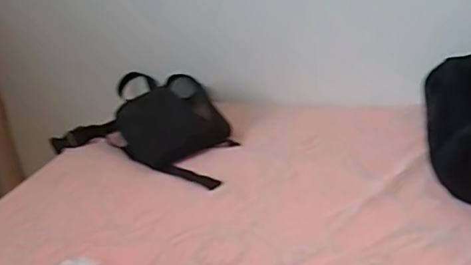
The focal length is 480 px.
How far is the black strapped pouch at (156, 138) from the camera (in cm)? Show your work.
Edge pixels: (49, 141), (222, 182)
Actual size ≈ 30.5 cm
Apparent size = sqrt((222 - 49)^2 + (182 - 141)^2) = 178 px
Depth = focal length * actual size / apparent size = 480 * 30.5 / 178 = 82.2 cm
